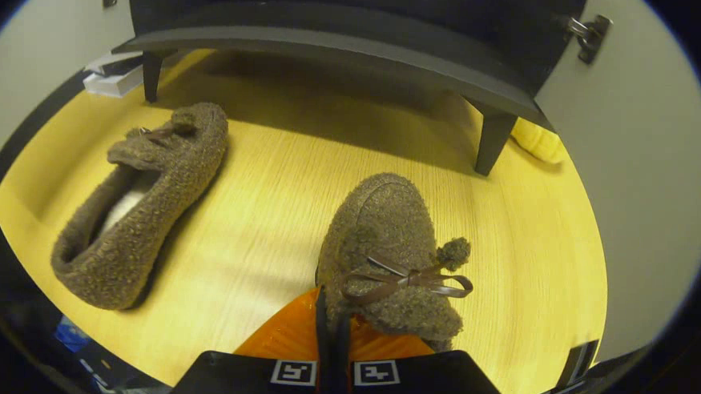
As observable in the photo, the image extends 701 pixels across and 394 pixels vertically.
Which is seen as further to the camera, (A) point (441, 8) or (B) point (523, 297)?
(A) point (441, 8)

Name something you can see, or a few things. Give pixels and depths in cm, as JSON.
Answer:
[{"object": "wooden floor", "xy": [267, 211], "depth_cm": 21.6}, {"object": "shoe cabinet", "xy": [340, 43], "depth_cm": 18.7}]

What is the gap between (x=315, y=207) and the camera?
22.8 centimetres

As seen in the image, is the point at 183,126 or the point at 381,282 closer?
the point at 381,282

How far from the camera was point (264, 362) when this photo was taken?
0.216 feet

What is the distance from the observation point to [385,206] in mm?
144

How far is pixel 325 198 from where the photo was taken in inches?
9.29

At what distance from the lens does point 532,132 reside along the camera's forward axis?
1.062 feet

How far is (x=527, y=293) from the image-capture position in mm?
214

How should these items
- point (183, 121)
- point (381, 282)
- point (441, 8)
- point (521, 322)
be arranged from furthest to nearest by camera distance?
point (441, 8), point (521, 322), point (183, 121), point (381, 282)

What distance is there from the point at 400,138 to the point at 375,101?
0.290 feet

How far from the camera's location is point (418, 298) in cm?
10.8

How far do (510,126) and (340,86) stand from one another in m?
0.251

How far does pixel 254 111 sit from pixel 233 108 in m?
0.030

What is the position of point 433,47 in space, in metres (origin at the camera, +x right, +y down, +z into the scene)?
(0.097, -0.187, 0.230)

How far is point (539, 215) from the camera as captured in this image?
0.283 metres

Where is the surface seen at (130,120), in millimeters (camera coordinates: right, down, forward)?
(-301, -116, 239)

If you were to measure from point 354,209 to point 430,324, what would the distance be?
8.1 cm
